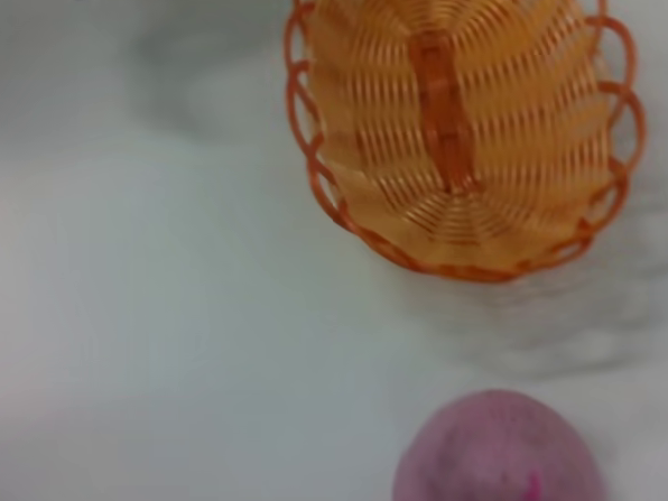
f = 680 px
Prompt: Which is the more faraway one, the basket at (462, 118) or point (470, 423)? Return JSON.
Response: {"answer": "basket at (462, 118)"}

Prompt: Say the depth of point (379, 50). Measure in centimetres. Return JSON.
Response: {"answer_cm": 29.2}

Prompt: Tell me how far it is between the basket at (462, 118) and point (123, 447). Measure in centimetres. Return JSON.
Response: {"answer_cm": 18.5}

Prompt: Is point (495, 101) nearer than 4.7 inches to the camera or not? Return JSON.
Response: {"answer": false}

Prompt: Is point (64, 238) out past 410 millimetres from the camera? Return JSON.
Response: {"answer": false}

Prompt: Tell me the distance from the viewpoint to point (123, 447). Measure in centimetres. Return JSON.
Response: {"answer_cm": 25.3}

